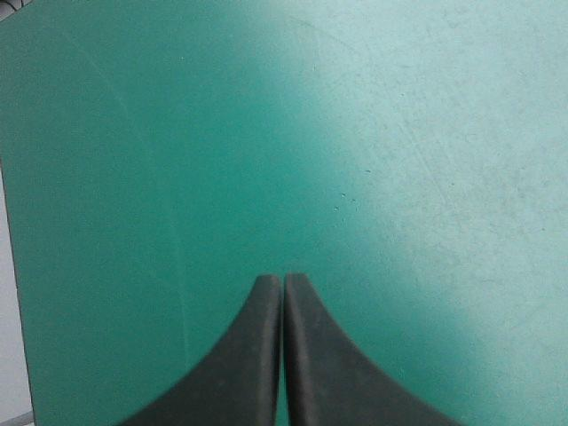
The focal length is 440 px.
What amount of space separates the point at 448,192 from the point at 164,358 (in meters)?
0.284

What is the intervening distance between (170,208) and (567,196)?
1.096ft

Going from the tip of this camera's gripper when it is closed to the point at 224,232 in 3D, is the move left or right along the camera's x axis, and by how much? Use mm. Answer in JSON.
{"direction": "left", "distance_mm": 54}

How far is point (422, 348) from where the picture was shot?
32.9 cm

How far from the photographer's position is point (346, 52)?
40.7cm

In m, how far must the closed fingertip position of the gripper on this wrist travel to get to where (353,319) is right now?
0.247

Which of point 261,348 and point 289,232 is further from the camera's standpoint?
point 289,232

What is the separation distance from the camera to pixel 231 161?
1.379 feet

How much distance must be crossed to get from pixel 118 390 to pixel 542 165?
15.93 inches

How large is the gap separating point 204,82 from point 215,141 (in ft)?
0.220

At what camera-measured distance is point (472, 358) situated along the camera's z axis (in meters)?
0.317

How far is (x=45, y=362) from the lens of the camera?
1.440 ft

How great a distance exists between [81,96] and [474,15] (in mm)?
414

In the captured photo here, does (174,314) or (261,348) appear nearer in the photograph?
(261,348)

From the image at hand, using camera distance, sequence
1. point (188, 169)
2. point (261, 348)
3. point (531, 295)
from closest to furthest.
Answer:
point (261, 348) → point (531, 295) → point (188, 169)

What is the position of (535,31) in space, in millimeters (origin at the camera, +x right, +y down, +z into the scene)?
(204, -128, 355)

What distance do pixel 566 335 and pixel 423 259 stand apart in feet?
0.339

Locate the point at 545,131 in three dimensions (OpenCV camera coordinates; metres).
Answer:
(0.200, -0.045, 0.336)

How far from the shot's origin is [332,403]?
0.207 feet

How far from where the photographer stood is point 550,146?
13.07 inches

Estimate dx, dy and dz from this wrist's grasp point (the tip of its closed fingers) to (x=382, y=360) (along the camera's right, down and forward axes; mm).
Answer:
(76, 98, 216)

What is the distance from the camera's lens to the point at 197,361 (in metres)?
0.385

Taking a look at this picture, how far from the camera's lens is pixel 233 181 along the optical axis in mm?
415

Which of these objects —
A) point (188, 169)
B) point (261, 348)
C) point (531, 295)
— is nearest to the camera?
point (261, 348)

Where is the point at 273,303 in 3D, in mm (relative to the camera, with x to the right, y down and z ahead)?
(-1, 25, 98)

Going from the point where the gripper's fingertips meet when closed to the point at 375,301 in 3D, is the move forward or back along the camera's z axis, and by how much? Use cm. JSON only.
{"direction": "forward", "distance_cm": 22.8}

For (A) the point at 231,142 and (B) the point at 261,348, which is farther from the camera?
(A) the point at 231,142
